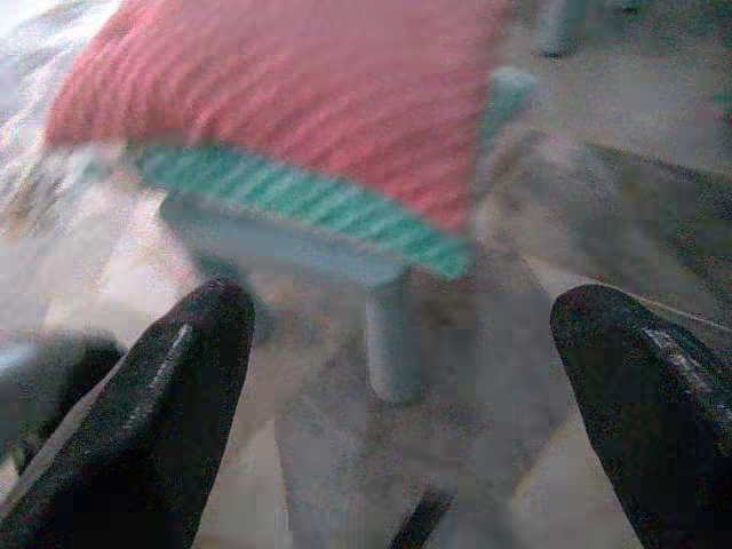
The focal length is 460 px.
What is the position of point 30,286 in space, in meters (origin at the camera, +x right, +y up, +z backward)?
(-0.608, -0.024, -0.844)

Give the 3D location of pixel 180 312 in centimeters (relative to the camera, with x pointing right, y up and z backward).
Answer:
(-3.1, -0.7, -7.9)

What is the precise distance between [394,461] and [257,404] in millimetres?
208

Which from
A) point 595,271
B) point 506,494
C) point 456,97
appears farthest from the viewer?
point 595,271

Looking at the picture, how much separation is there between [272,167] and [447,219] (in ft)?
0.513

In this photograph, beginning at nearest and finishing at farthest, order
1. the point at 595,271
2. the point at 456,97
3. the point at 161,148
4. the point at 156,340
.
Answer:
the point at 156,340
the point at 456,97
the point at 161,148
the point at 595,271

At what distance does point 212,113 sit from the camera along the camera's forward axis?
34.6cm

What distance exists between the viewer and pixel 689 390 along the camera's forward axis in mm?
63

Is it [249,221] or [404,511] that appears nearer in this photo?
[249,221]

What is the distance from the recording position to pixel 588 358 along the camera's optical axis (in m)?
0.089

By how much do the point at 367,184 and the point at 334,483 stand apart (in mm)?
426

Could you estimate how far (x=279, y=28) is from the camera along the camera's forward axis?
1.116 ft

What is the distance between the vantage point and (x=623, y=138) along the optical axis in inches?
35.30

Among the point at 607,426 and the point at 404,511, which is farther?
the point at 404,511

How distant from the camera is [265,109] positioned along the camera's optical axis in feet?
1.083

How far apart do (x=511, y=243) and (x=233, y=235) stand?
0.522 metres

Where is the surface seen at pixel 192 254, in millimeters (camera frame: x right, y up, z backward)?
(-183, 19, -495)

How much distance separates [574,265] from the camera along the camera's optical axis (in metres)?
0.780

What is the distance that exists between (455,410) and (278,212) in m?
0.383

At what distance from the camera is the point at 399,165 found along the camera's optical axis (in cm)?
31.2

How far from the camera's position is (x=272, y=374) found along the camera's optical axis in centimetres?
68.6

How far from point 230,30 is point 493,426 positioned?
0.536m

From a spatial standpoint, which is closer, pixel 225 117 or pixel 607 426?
pixel 607 426
